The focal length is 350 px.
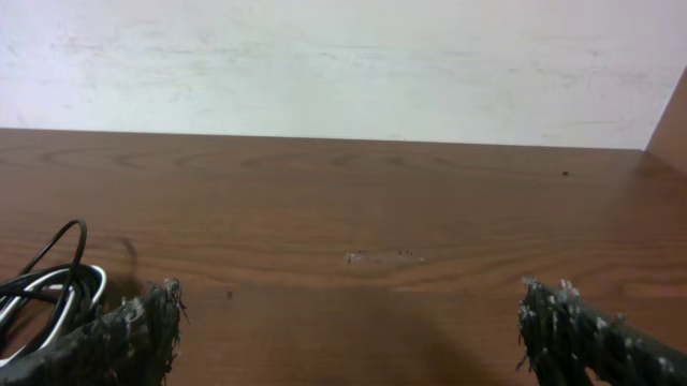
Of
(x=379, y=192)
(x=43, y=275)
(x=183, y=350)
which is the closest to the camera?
(x=183, y=350)

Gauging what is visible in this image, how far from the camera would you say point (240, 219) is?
1.341ft

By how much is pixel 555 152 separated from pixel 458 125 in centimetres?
17.4

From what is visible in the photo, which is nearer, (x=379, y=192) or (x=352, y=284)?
(x=352, y=284)

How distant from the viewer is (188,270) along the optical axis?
334mm

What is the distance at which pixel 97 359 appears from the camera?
0.224 ft

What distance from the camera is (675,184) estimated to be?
0.52 metres

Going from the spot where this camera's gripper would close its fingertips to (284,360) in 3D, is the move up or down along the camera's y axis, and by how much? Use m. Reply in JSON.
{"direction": "down", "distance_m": 0.092}

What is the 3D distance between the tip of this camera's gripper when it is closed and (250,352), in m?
0.20

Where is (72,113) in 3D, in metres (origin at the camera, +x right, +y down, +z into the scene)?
(-0.465, -0.136, 0.599)

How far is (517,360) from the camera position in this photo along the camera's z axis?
0.872 feet

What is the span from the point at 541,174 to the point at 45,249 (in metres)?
0.64

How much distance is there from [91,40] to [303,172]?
1.295ft

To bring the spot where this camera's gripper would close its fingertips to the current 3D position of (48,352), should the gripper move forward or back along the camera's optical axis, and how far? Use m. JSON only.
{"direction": "back", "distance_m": 0.031}

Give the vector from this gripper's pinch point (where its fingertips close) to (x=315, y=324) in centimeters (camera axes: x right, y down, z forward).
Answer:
(-2.1, 7.6, 19.3)

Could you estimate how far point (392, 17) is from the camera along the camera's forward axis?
522 millimetres

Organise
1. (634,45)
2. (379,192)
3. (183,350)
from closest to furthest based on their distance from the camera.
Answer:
(183,350)
(379,192)
(634,45)

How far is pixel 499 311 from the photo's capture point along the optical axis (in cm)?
30.6

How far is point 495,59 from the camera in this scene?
55.1 cm

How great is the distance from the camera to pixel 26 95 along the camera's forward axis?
58.4 centimetres

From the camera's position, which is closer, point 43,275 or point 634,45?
point 43,275

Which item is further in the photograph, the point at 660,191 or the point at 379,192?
the point at 660,191

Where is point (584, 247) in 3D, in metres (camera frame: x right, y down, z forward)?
(0.273, 0.063, 0.387)

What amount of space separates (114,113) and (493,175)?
0.64 m

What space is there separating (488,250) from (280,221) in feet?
0.77

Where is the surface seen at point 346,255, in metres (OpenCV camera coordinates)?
(0.006, 0.067, 0.362)

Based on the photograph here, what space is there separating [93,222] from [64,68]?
336 mm
